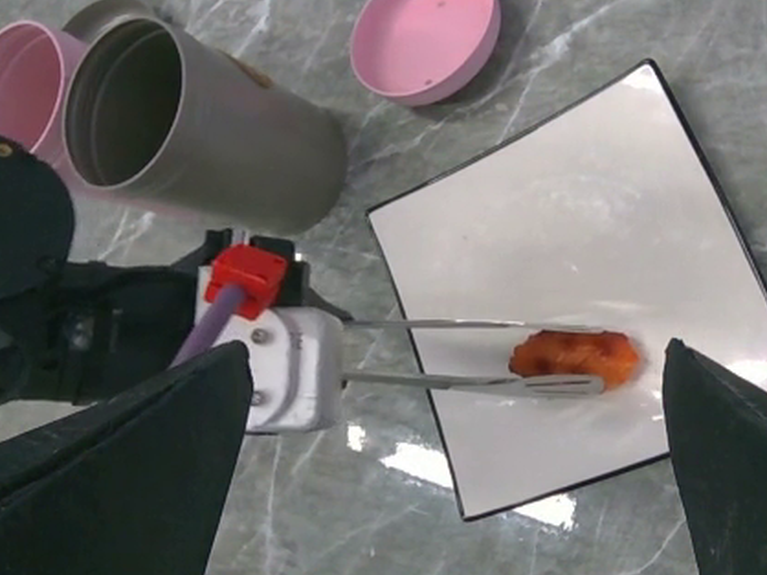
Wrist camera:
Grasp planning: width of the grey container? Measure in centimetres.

9.7

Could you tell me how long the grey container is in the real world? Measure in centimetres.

18.2

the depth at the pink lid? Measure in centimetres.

51.9

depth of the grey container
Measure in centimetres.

41.4

